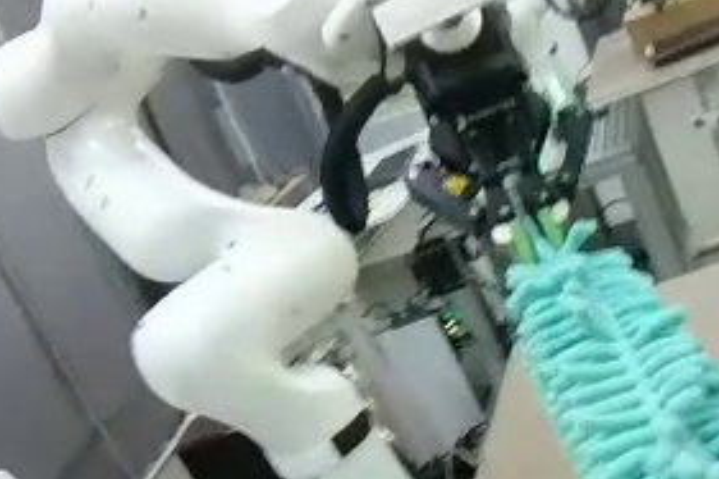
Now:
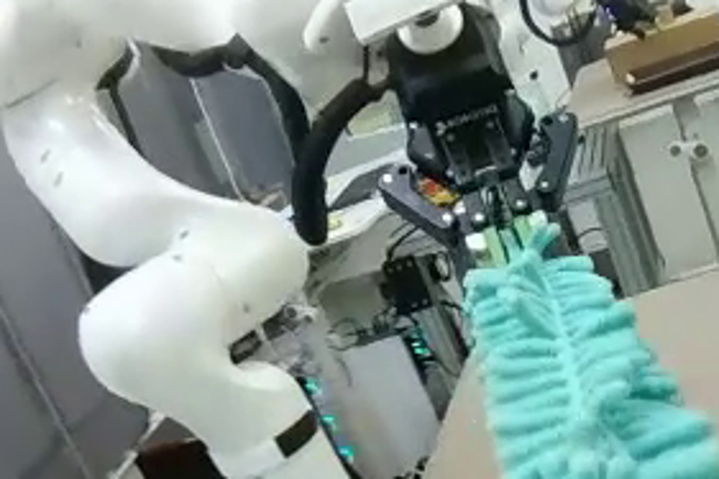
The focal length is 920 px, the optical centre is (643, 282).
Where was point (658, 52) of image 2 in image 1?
[677, 22]
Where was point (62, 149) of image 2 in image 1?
[106, 172]
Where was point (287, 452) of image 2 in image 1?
[344, 450]
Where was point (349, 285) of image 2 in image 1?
[381, 268]
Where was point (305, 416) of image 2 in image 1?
[360, 414]
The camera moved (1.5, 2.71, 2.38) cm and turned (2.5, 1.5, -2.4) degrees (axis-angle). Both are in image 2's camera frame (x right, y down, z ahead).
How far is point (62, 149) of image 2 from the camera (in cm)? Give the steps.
In image 1: (106, 172)
Lens distortion: too large to triangulate
Depth ≈ 71.5 cm
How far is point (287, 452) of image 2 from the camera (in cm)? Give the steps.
In image 1: (344, 450)
Lens distortion: too large to triangulate
Depth ≈ 83.1 cm
